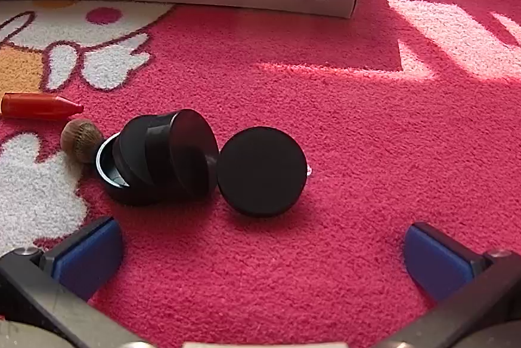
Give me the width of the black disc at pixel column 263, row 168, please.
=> Just about 3.2cm.
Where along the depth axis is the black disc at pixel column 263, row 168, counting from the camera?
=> About 15.8cm.
